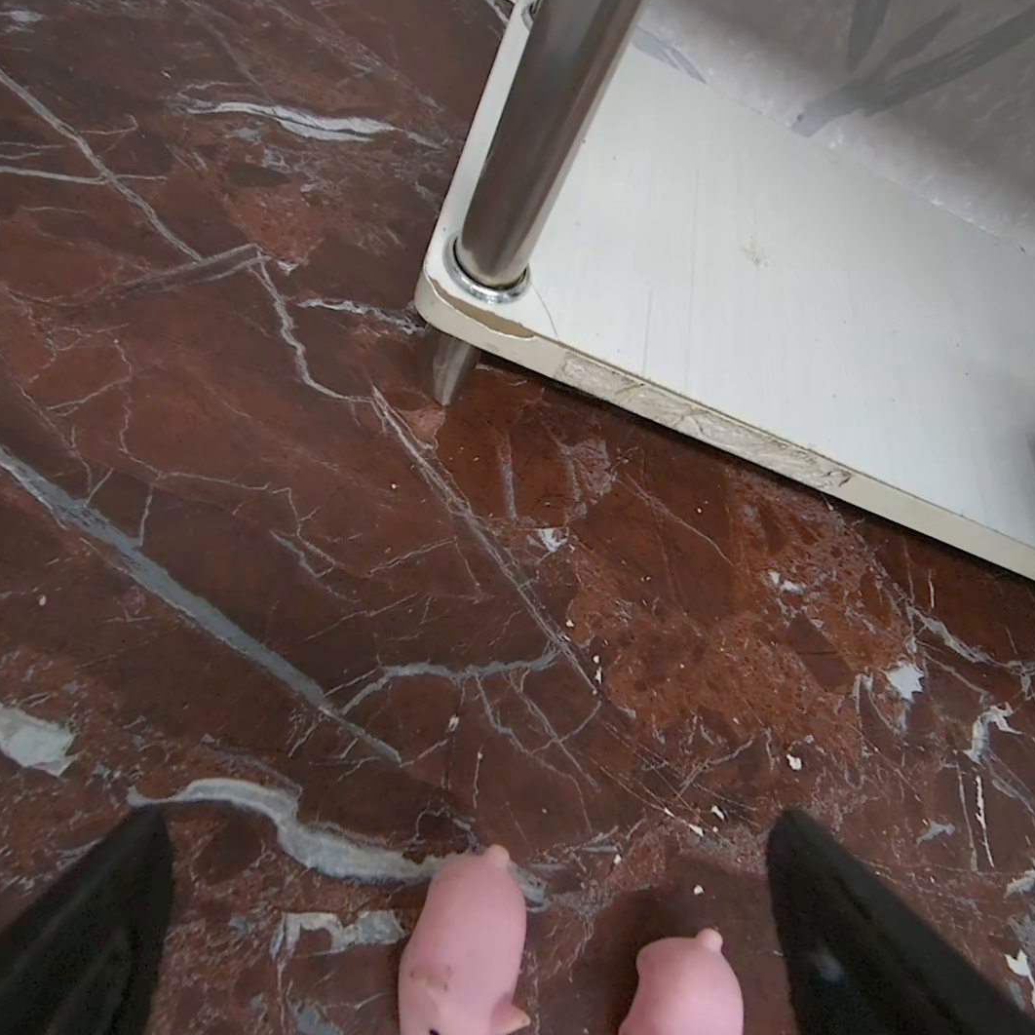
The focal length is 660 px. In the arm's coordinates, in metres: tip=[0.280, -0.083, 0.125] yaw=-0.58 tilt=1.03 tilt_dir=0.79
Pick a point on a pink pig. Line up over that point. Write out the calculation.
Pink pig: at (463, 950)
Where the gripper would land: (336, 877)
Offset right in the image ≈ 0.030 m
Offset up in the image ≈ -0.016 m
Image right, in the arm's axes = (cos(yaw), sin(yaw)) = (cos(-0.58), sin(-0.58)) = (0.836, -0.548)
Image up, in the arm's axes = (-sin(yaw), cos(yaw)) = (0.548, 0.836)
Move = offset right × image right + offset up × image up = 0.030 × (0.836, -0.548) + (-0.016) × (0.548, 0.836) = (0.016, -0.030) m
Target = tip + move = (0.280, -0.083) + (0.016, -0.030) = (0.296, -0.113) m
Distance to move = √(0.016² + (-0.030)²) = 0.034 m
Lined up before the move (within 0.02 m)? 0.034 ≥ 0.02, so no
